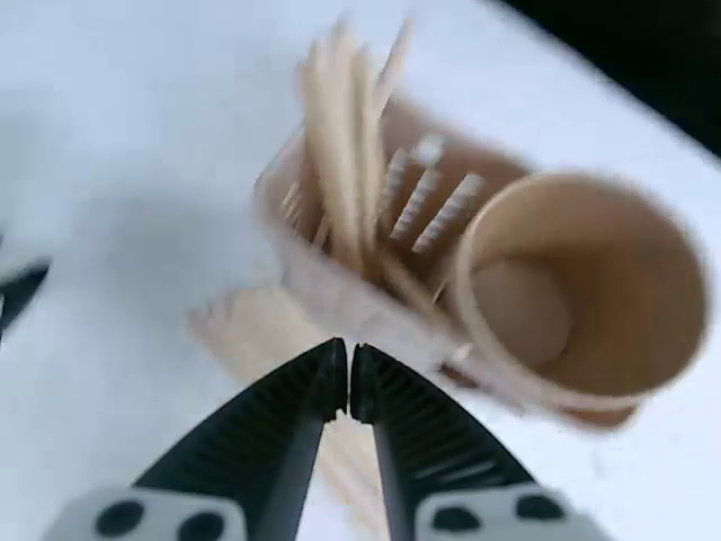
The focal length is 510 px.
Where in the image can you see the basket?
(327, 296)

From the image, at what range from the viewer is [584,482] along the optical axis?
315 mm

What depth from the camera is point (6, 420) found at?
289 millimetres

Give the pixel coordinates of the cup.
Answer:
(575,282)

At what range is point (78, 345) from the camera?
0.303 m

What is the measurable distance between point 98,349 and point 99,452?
58 mm

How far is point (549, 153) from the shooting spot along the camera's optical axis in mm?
358

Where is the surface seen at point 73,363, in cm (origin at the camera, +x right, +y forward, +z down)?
(-17.5, 30.0, 5.4)

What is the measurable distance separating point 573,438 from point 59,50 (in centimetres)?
42.1

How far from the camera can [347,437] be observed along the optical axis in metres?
0.307

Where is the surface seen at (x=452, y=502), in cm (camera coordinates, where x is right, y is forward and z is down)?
(1.2, 7.9, 3.6)

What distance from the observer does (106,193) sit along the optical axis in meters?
0.323

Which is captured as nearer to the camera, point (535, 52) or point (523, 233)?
point (523, 233)

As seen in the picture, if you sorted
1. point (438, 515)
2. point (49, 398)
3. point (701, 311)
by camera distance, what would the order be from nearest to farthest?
point (438, 515) → point (701, 311) → point (49, 398)

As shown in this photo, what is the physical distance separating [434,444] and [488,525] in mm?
24

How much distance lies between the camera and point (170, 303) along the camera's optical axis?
0.313 metres

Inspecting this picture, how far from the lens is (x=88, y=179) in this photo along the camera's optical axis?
12.75 inches

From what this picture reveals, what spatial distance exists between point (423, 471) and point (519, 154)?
12.02 inches

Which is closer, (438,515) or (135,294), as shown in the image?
(438,515)
